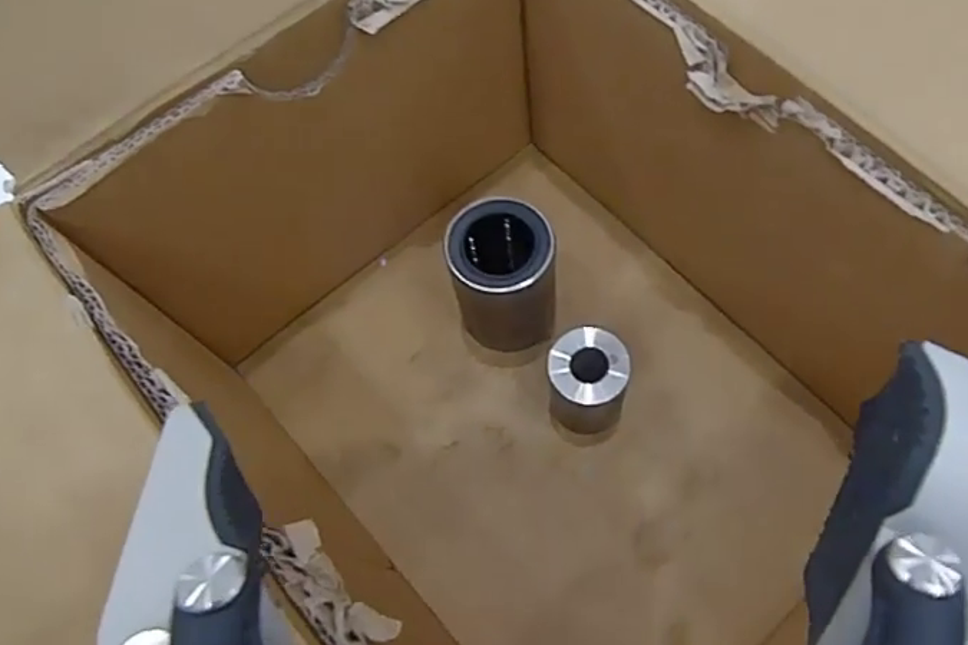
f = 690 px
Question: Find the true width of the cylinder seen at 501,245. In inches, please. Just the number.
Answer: 1.8

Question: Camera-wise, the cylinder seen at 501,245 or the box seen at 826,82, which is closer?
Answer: box

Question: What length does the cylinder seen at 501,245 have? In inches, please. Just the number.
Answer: 3.1

